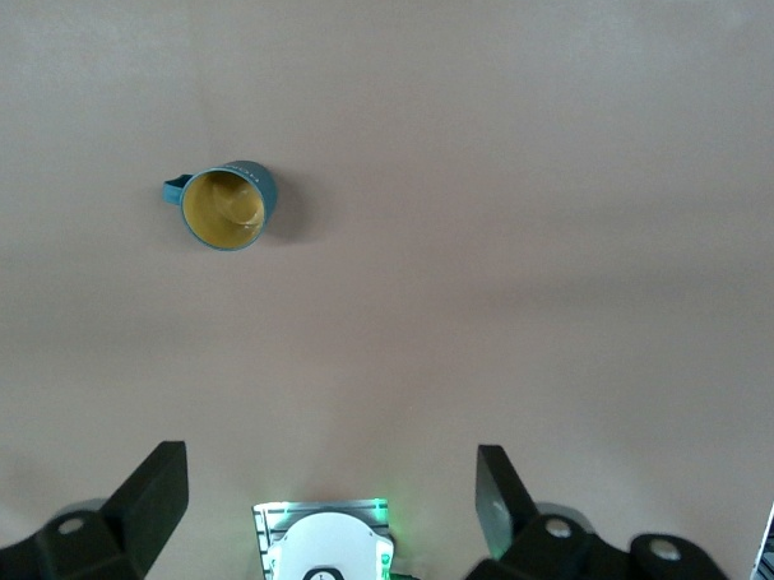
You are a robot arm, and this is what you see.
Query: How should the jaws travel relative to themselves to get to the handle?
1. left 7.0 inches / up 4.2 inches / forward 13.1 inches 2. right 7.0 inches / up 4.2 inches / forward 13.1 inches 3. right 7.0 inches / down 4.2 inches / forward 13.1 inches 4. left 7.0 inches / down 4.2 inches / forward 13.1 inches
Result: 1.
